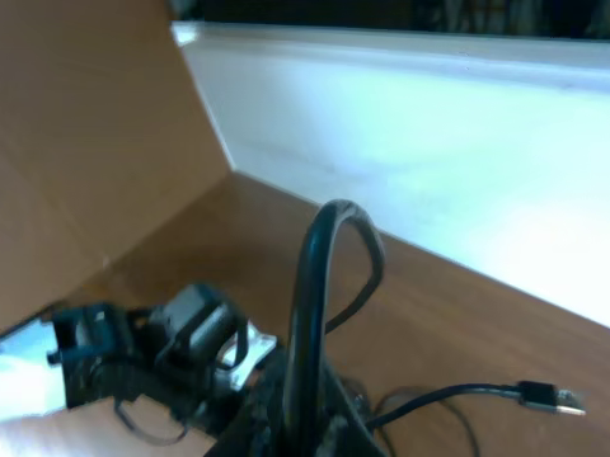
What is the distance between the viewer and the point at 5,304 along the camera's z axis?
2.840 feet

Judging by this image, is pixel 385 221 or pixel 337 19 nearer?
pixel 337 19

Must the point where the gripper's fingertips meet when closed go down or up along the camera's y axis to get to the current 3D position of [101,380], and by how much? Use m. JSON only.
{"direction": "down", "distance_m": 0.088}

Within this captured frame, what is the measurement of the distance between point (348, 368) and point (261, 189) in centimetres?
56.4

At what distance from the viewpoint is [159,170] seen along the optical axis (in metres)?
1.016

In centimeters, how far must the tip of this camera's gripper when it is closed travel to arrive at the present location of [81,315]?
33.3

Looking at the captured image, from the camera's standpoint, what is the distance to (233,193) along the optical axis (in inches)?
43.37

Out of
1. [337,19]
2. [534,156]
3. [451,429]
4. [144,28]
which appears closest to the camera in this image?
[534,156]

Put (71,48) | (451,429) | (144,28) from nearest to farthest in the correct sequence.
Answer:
1. (451,429)
2. (71,48)
3. (144,28)

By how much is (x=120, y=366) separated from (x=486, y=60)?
505 mm

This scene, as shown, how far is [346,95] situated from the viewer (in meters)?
0.689

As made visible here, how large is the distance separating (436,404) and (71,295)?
822mm

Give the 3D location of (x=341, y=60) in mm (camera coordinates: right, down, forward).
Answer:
(57, -264, 645)

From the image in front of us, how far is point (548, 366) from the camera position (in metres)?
0.589

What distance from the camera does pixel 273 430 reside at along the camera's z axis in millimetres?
62

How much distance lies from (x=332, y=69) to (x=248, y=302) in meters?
0.456

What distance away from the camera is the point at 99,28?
812 millimetres

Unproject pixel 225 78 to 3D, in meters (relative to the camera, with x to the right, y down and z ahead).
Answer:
(-0.175, -0.334, 0.910)

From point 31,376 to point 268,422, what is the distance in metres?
0.322

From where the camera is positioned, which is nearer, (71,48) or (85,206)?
(71,48)

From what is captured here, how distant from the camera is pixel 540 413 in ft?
1.799

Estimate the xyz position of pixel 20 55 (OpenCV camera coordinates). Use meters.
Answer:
(-0.517, -0.316, 0.740)

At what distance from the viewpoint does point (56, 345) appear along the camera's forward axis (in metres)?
0.327

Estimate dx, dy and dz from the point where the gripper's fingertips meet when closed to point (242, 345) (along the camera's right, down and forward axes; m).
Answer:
(-0.067, 0.092, 0.351)

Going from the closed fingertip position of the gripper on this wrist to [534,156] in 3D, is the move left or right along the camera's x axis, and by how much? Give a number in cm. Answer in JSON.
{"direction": "right", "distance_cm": 29.2}

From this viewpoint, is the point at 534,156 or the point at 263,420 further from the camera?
the point at 534,156

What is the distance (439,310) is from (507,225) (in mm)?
181
